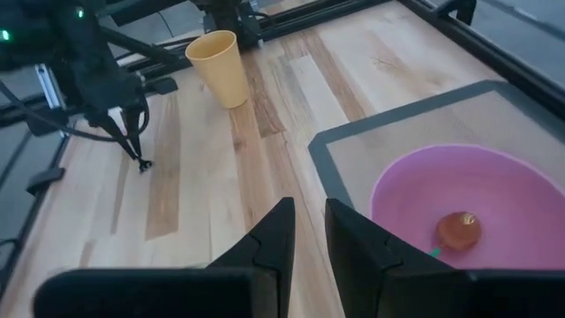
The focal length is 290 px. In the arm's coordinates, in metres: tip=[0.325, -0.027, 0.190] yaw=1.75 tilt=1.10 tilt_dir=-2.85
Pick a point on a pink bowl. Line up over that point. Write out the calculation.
Pink bowl: pixel (446, 179)
Where the gripper would land: below the picture
Offset right in the picture ~ 0.117 m
Offset up in the picture ~ 0.113 m
Picture right, in the arm's axes = (cos(yaw), sin(yaw)) = (cos(1.75), sin(1.75)) = (-0.178, 0.984)
Picture up, in the arm's axes = (-sin(yaw), cos(yaw)) = (-0.984, -0.178)
Move = offset right * picture right + offset up * picture up = 0.117 * (-0.178, 0.984) + 0.113 * (-0.984, -0.178) = (-0.132, 0.095) m
Target = tip + move = (0.325, -0.027) + (-0.132, 0.095) = (0.193, 0.068) m
Distance to move = sqrt((-0.132)**2 + 0.095**2) = 0.163 m
Lined up before moving (within 0.02 m)? 0.163 >= 0.02, so no
